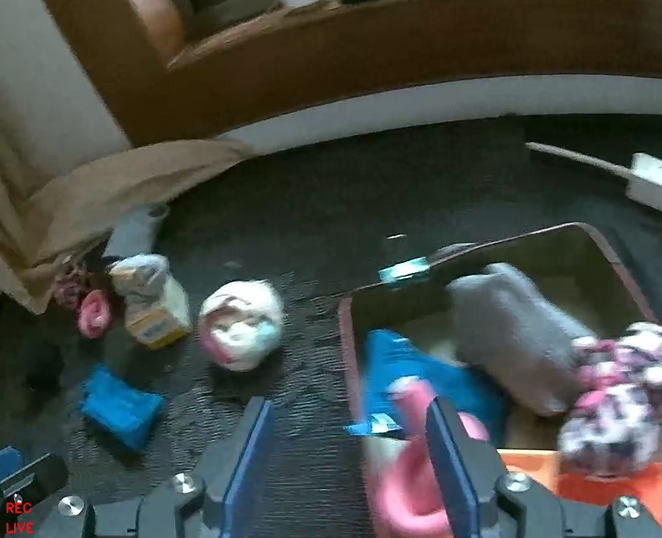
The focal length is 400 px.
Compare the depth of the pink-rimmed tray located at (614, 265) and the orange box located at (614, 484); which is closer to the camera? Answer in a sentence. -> That's the orange box.
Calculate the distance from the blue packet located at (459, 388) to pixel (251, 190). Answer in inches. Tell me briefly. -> Best guess: 13.2 in.
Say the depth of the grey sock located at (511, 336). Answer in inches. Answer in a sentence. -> It's roughly 7.6 in from the lens.
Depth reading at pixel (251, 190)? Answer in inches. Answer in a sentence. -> Its depth is about 17.6 in.
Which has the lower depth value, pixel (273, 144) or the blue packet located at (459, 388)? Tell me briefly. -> The blue packet located at (459, 388).
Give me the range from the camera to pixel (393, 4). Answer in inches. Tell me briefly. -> 13.1 in or so.
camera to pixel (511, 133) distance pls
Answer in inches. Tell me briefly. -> 14.5 in, roughly.
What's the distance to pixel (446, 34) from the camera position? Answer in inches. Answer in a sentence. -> Its depth is about 13.8 in.
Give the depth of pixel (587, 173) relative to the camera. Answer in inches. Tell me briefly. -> Approximately 12.8 in.
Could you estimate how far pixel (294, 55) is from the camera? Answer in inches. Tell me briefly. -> Approximately 15.2 in.
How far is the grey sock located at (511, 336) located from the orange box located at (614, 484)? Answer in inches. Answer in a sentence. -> My estimate is 3.8 in.
